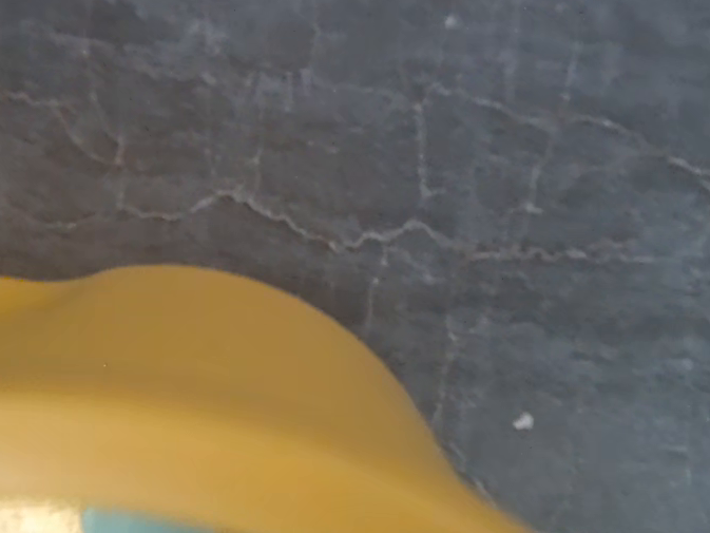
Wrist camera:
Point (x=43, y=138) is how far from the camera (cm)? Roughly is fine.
10
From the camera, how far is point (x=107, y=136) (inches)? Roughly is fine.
4
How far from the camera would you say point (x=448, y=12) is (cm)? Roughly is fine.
10
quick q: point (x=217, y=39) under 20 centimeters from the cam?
Yes.
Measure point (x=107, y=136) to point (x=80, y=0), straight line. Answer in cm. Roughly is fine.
2
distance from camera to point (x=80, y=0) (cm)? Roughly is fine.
9
